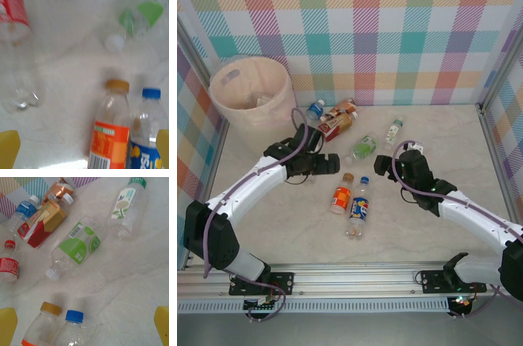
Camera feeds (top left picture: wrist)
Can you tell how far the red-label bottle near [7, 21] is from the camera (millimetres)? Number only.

176

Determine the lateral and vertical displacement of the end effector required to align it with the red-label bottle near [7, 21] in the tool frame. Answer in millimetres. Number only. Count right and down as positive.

(-102, -69)

